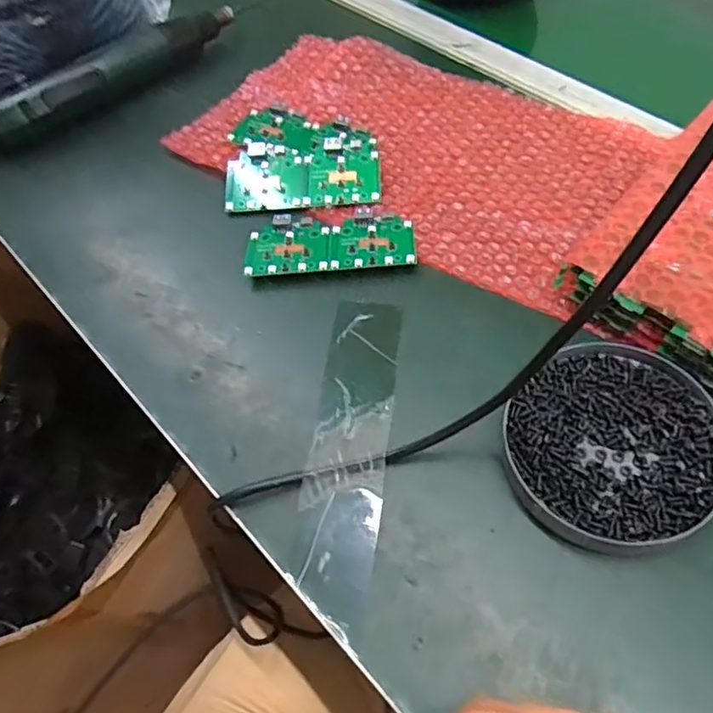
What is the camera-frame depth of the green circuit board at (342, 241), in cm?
42.1
